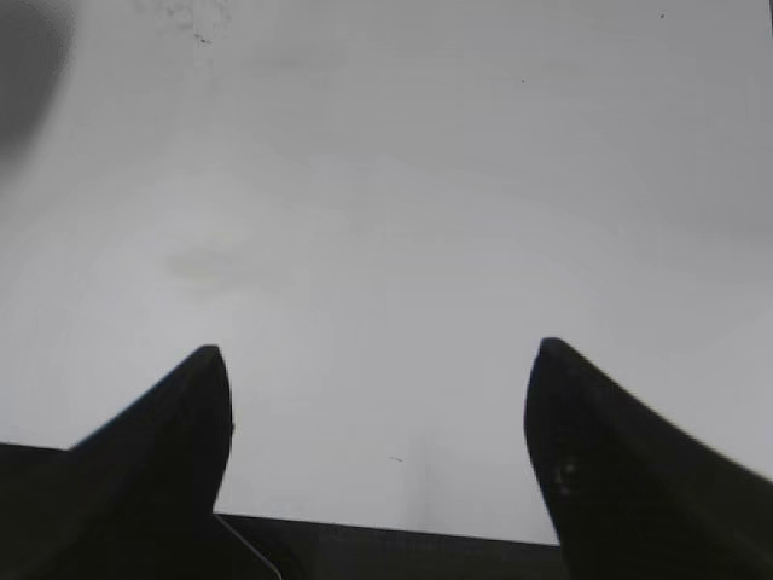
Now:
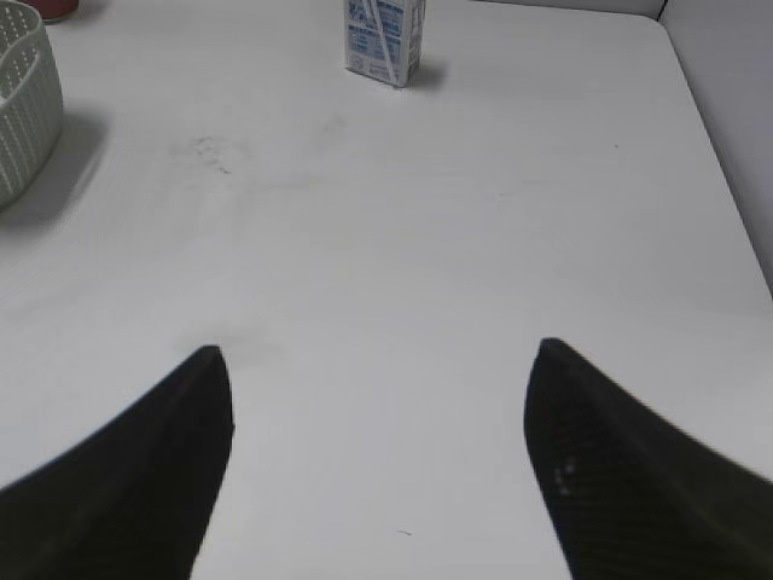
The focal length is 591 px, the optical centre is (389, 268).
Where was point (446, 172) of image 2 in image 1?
[457, 52]
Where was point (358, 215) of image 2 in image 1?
[355, 108]
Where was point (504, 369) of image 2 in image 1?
[500, 296]
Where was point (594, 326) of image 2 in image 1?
[598, 251]
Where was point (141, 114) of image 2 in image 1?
out of view
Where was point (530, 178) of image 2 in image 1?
[552, 63]
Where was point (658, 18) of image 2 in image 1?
out of view
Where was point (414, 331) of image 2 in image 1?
[412, 253]
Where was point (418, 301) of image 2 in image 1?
[417, 217]
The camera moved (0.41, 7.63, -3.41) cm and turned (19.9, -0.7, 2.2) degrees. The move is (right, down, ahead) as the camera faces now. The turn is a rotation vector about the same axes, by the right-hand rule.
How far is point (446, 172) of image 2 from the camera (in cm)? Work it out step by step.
Match in image 1: (457, 52)
Lens distortion: small
With the camera's turn undone = (457, 52) rotated by (-19.9, 0.7, -2.2) degrees = (456, 264)
Parallax in y = 264 - 172 = 92 px
Pixels from centre = 264 - 268 = -4 px
Depth = (focal length * move down - pixels from centre * move ahead) / parallax = (591 * 7.63 - (-4) * (-3.41)) / 92 = (4509.33 - 13.64) / 92 = 4495.69 / 92 = 48.9 cm
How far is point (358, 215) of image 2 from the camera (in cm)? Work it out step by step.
Match in image 1: (355, 108)
Lens distortion: small
With the camera's turn undone = (355, 108) rotated by (-19.9, 0.7, -2.2) degrees = (361, 318)
Parallax in y = 318 - 215 = 103 px
Pixels from centre = 318 - 268 = 50 px
Depth = (focal length * move down - pixels from centre * move ahead) / parallax = (591 * 7.63 - 50 * (-3.41)) / 103 = (4509.33 - (-170.5)) / 103 = 4679.83 / 103 = 45.4 cm
